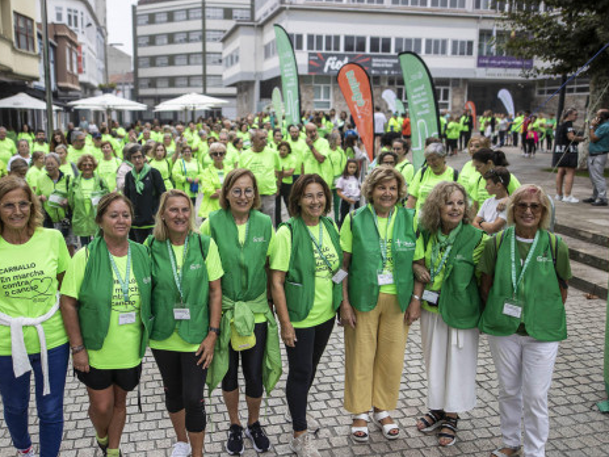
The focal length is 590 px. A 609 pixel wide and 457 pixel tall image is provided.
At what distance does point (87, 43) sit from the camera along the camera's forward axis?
5764cm

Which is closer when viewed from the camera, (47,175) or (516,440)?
(516,440)

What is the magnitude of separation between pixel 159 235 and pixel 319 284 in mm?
1134

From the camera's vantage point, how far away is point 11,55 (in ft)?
73.1

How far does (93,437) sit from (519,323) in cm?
308

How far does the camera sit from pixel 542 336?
3.79 meters

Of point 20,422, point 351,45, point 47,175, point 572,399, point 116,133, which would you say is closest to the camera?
point 20,422

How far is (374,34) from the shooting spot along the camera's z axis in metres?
47.9

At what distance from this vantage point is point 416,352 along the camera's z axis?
6.16 meters

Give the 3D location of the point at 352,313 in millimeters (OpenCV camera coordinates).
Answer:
(330, 596, 4158)

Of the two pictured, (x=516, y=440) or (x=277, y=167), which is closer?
(x=516, y=440)

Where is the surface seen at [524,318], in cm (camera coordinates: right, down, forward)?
(138, 57, 383)

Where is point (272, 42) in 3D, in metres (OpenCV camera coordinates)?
(-2.83, -15.92, 50.55)

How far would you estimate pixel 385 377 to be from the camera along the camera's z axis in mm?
4360

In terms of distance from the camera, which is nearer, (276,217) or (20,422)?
(20,422)

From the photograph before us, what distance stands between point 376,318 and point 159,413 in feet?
6.29

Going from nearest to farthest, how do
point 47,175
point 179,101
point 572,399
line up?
point 572,399, point 47,175, point 179,101

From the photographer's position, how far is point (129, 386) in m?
3.48

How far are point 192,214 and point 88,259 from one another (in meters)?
0.69

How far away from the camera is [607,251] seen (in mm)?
8723

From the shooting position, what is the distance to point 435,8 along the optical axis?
50.3m

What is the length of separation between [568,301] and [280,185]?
4.95 m

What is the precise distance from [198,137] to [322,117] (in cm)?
1304
